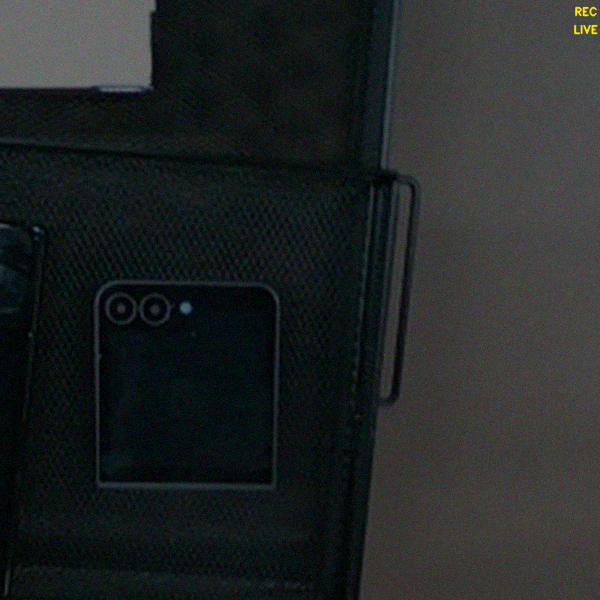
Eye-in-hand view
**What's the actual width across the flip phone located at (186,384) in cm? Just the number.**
7.0

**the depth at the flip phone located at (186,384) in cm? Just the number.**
39.2

